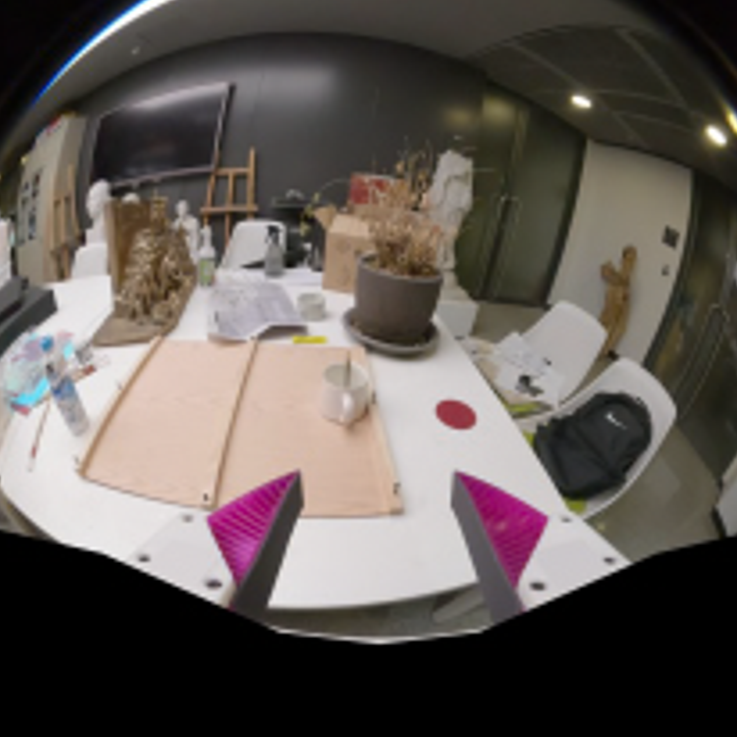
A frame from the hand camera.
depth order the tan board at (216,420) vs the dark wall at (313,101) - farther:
The dark wall.
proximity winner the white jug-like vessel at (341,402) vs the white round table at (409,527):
The white round table.
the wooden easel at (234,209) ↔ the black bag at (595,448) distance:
110.4 inches.
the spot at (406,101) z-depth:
77.6 inches.
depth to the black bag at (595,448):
30.7 inches.
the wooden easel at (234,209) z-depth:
85.8 inches.
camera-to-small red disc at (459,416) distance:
24.8 inches.
